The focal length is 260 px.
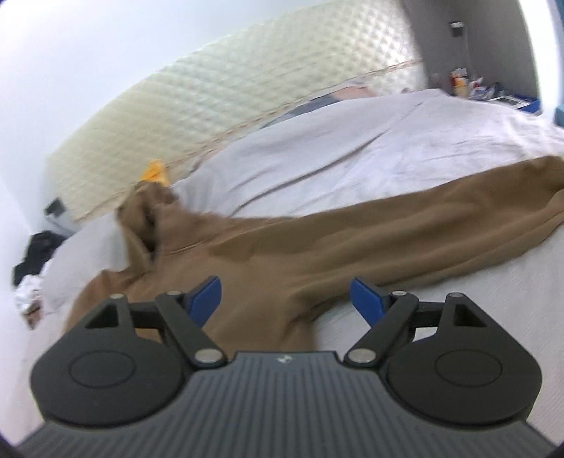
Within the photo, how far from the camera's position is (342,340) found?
267 millimetres

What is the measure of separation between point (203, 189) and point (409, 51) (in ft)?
3.657

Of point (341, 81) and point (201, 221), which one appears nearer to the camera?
point (201, 221)

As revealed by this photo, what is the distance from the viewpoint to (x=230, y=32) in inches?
35.34

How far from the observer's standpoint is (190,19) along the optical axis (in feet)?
2.736

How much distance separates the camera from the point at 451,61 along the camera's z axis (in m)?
1.053

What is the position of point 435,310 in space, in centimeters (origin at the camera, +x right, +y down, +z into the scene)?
(5.3, 3.3, 7.9)

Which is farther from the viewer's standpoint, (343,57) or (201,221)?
(343,57)

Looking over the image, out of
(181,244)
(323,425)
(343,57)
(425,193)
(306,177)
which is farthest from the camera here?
(343,57)

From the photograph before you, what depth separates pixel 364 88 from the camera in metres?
0.964

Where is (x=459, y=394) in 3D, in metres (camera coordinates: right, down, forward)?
(0.037, 0.037, 0.037)

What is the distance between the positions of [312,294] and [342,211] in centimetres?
16.1

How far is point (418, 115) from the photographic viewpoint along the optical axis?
2.240 ft

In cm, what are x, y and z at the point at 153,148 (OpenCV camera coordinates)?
(-53.2, -28.3, 93.1)

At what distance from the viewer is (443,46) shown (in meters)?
1.017

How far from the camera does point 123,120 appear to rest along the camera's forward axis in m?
0.862

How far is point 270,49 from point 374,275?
955 mm

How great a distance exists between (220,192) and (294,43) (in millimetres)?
702

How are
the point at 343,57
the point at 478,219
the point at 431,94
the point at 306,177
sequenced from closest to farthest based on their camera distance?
the point at 478,219
the point at 306,177
the point at 431,94
the point at 343,57

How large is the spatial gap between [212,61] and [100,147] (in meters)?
0.591

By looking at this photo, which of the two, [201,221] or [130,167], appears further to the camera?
[130,167]

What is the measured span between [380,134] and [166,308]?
2.402ft

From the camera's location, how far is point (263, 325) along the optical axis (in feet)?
0.985
